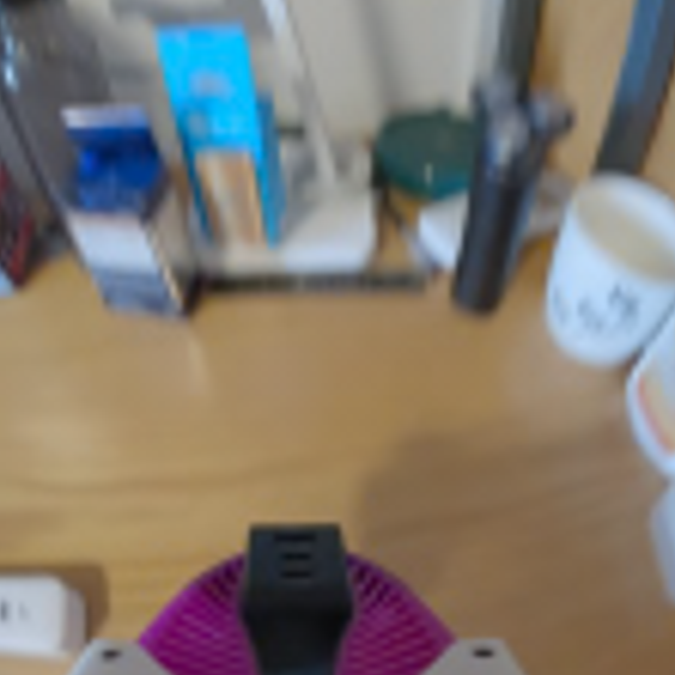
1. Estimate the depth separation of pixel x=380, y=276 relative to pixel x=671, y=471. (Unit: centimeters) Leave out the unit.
10.5
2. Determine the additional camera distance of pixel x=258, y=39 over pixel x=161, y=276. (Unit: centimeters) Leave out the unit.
8.6
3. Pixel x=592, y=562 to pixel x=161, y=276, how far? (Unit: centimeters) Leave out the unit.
31.7
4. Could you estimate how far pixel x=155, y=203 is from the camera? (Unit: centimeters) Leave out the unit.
29.3
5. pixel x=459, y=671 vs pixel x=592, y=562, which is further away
pixel x=592, y=562
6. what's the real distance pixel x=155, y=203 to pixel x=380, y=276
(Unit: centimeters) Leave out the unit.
16.9
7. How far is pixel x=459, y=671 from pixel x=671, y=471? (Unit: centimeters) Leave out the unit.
26.9
